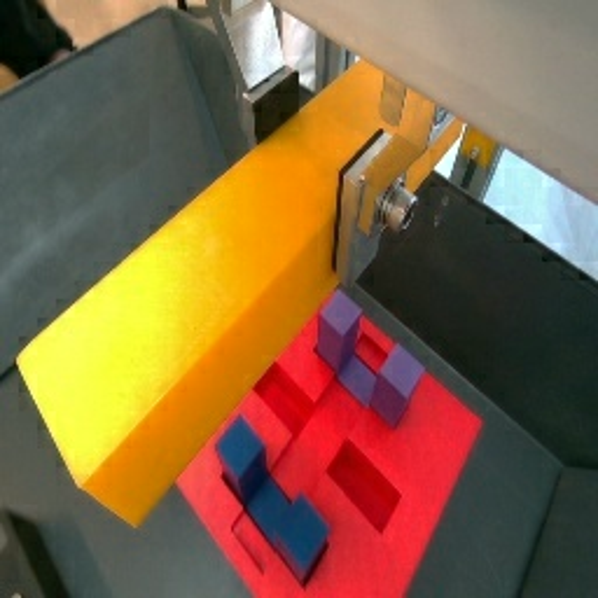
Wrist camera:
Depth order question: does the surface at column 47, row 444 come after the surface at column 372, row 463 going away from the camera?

Yep.

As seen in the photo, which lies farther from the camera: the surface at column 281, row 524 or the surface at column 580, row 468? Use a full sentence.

As for the surface at column 281, row 524 and the surface at column 580, row 468, the farther away is the surface at column 580, row 468.

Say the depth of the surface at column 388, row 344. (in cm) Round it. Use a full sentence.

Along the camera's viewing axis, the surface at column 388, row 344 is 40 centimetres out.

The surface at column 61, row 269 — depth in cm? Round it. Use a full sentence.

The distance between the lens and the surface at column 61, row 269 is 47 centimetres.

